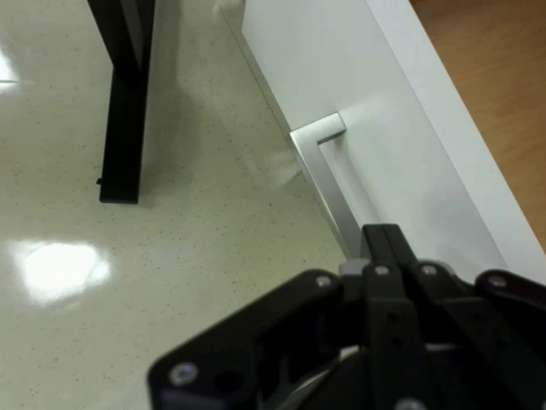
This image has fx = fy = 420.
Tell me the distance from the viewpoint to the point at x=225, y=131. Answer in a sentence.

The camera is separated from the point at x=225, y=131 by 1041 millimetres.

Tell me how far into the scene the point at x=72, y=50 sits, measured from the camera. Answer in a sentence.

Measured from the camera, the point at x=72, y=50 is 996 millimetres away.

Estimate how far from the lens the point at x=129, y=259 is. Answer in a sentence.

The depth at the point at x=129, y=259 is 954 millimetres.

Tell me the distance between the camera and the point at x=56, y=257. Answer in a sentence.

Looking through the camera, the point at x=56, y=257 is about 929 millimetres away.

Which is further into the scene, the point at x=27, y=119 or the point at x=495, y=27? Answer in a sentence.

Of the two, the point at x=27, y=119 and the point at x=495, y=27, the farther is the point at x=27, y=119.

